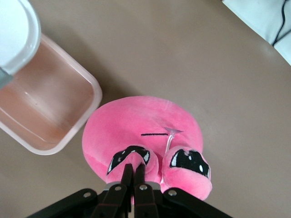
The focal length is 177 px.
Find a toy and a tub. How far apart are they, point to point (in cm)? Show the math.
Toy: pixel (136, 128), depth: about 21.1 cm
Tub: pixel (45, 109), depth: about 54.5 cm
Difference in the image plane: about 30.2 cm
Depth difference = 54.5 - 21.1 = 33.4 cm
Straight-line distance = sqrt(difference in the image plane^2 + depth difference^2) = sqrt(30.2^2 + 33.4^2) = 45.0 cm
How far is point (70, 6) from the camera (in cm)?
52.7
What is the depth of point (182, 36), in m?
0.535
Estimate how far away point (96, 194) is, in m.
0.114
